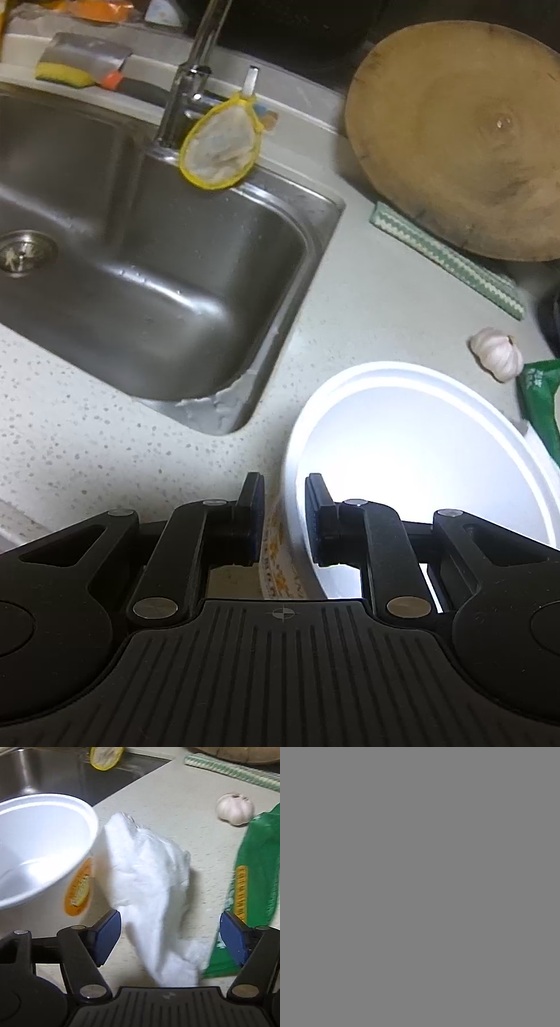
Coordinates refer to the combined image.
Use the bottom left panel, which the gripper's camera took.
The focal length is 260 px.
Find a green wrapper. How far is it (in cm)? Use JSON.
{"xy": [260, 876], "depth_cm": 24.4}
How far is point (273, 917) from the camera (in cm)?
22.2
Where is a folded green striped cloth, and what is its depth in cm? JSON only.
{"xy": [242, 772], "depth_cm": 45.4}
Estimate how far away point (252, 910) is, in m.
0.210
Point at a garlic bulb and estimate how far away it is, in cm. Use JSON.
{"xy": [235, 808], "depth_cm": 32.3}
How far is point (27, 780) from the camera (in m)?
0.819
